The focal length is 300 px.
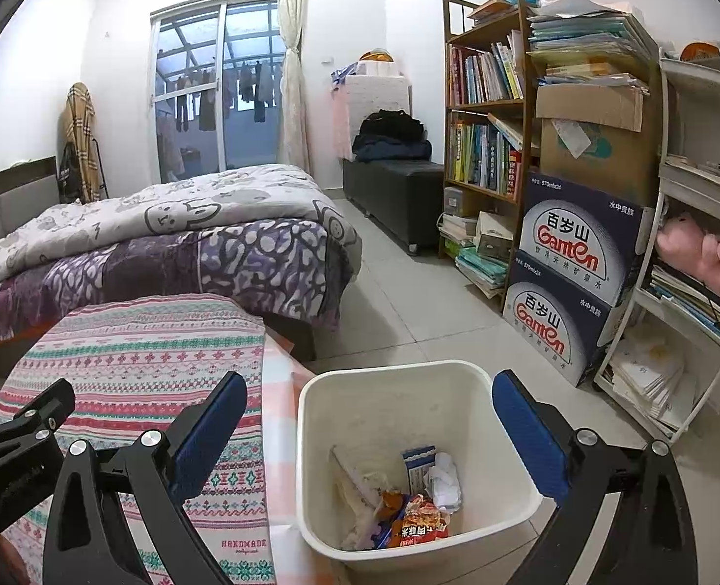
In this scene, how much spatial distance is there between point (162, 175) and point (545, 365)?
3.04m

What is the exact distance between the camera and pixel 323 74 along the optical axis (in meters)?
2.04

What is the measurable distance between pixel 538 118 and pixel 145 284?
104.0 cm

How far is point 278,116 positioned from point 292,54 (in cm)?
57.9

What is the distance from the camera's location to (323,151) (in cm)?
235.2

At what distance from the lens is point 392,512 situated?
14.35 inches

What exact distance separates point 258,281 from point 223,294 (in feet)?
0.27

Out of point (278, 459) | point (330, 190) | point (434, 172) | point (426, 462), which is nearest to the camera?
point (278, 459)

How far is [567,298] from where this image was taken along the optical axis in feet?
2.04

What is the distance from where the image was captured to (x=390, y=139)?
1749 mm

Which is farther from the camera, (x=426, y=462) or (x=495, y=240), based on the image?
(x=495, y=240)

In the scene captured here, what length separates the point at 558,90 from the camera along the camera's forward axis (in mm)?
488

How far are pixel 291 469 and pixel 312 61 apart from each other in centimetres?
272.7

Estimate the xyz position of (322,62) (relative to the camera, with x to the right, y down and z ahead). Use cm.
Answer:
(-33.6, -192.0, 198.8)

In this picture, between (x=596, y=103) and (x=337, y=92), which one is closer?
(x=596, y=103)

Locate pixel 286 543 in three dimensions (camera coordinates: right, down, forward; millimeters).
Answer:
(-61, 199, 173)

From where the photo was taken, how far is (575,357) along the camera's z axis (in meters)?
0.60

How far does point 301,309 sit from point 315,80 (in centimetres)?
233.7

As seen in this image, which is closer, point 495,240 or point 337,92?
point 495,240

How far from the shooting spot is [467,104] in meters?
0.90

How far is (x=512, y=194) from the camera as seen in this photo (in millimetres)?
793

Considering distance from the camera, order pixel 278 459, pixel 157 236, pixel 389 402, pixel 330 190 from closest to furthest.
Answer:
pixel 278 459 → pixel 389 402 → pixel 157 236 → pixel 330 190

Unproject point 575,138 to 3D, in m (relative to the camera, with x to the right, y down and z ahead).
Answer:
(0.502, -0.364, 0.508)
